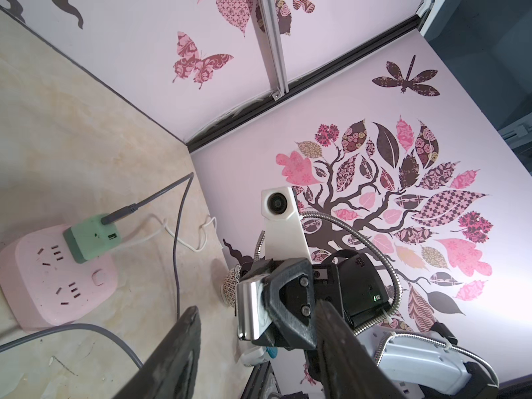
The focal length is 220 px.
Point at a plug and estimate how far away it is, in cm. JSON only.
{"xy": [92, 237], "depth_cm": 24.8}
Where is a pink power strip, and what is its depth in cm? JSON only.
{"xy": [54, 288], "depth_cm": 22.2}
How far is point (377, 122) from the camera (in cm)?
77.9
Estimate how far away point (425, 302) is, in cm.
65.7
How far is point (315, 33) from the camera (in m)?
0.689
